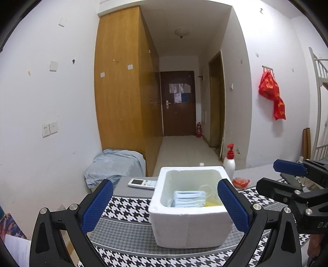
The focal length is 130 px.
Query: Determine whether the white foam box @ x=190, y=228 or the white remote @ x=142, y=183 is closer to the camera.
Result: The white foam box.
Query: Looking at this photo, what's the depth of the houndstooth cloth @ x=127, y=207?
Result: 0.41 m.
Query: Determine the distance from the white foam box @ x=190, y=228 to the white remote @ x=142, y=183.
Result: 0.36 m.
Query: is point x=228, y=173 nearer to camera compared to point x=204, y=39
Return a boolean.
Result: True
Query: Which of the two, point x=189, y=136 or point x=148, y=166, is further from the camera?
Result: Point x=189, y=136.
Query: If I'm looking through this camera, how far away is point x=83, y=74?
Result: 1.03 m.
